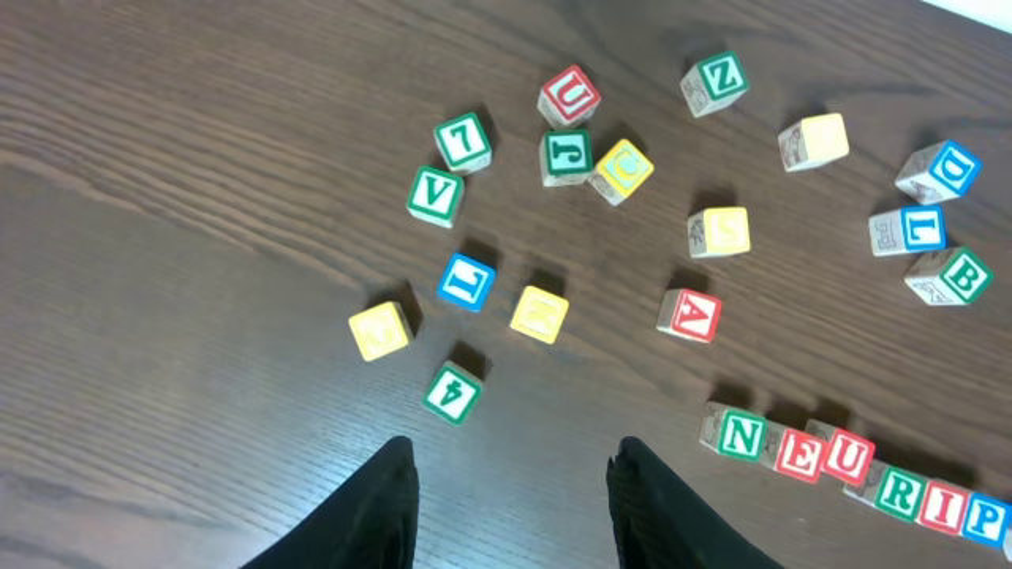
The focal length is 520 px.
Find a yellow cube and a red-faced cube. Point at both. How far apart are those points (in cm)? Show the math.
Yellow cube: pixel (543, 308), depth ≈ 33.5 cm
Red-faced cube: pixel (571, 97), depth ≈ 34.4 cm
Difference in the image plane ≈ 14.3 cm
Depth difference = 34.4 − 33.5 = 0.9 cm
Distance = √(difference in the image plane² + depth difference²) = √(14.3² + 0.9²) = 14.3 cm
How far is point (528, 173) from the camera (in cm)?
37.1
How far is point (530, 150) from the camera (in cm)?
37.2
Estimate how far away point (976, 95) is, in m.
0.392
